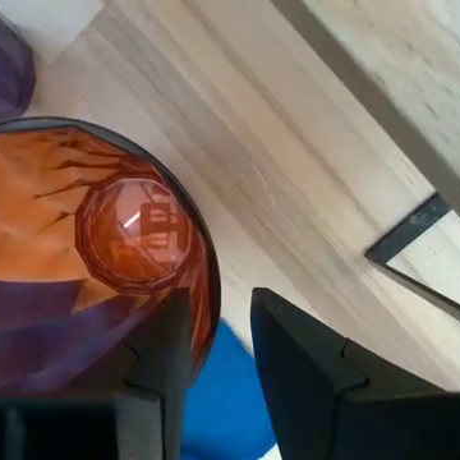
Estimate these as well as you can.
Operator check: the black leg located at column 408, row 230 left or right of TCP? Right
what's the forward distance to the black leg located at column 408, row 230 from the fingertips along the gripper's pointing direction
In inches, please. No need to be exact. 4 inches
